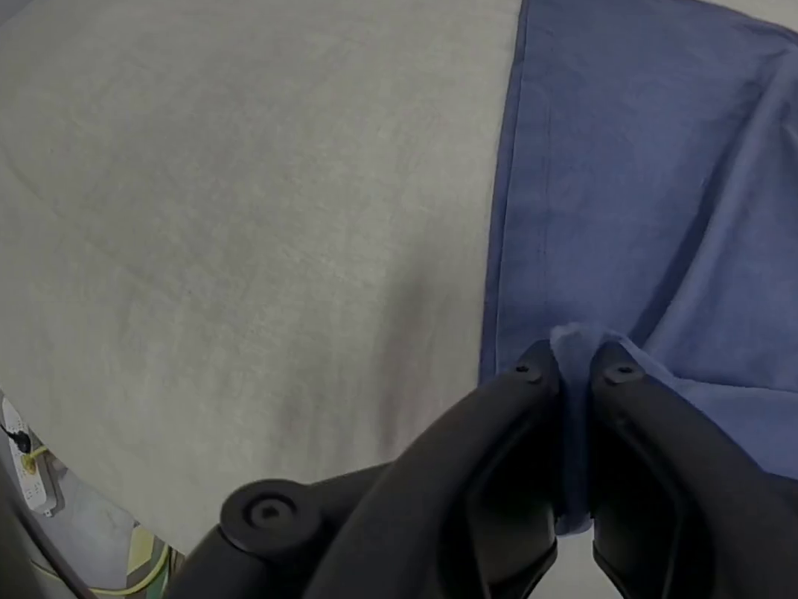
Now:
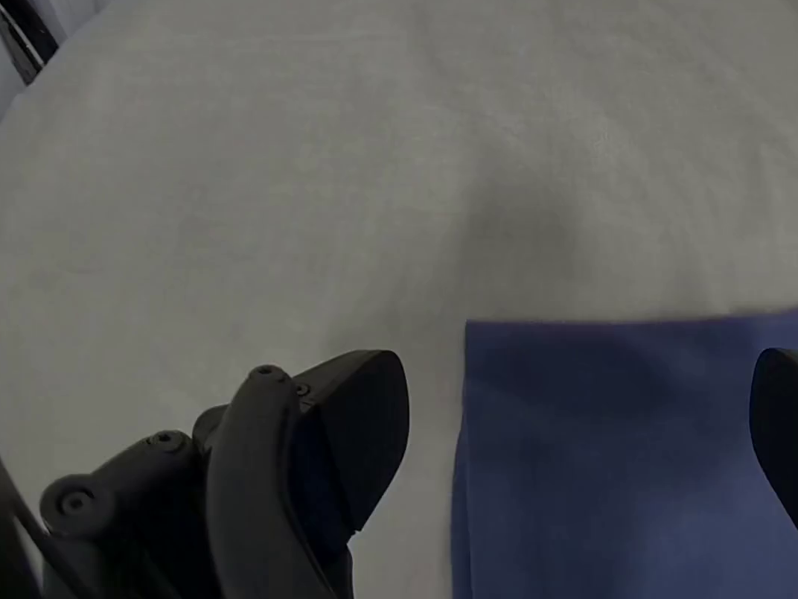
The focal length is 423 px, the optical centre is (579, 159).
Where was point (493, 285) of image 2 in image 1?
[505, 21]
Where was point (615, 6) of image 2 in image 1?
out of view
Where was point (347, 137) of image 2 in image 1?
out of view
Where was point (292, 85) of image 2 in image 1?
out of view
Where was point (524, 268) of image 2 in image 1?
[519, 19]
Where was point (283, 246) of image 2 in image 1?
[400, 0]
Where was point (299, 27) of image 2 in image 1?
out of view
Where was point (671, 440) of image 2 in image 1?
[577, 68]
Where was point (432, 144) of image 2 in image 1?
out of view
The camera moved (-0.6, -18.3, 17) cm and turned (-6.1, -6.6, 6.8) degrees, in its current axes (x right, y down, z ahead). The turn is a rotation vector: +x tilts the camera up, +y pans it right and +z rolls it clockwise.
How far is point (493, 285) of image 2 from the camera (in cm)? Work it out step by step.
Match in image 1: (505, 21)
Lens distortion: small
Corrected for the turn = (505, 21) rotated by (6.1, 6.6, -6.8) degrees = (534, -21)
Disparity in y = -21 − 285 = -306 px
Pixels from centre = -21 − 159 = -180 px
Depth = (focal length × move down − pixels from centre × move ahead) ÷ disparity = (423 × (-18.3) − (-180) × 17) ÷ (-306) = (-7740.9 − (-3060)) ÷ (-306) = -4680.9 ÷ (-306) = 15.3 cm
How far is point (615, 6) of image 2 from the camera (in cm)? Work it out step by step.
Match in image 1: out of view, so can't triangulate
Estimated depth ≈ 27.2 cm
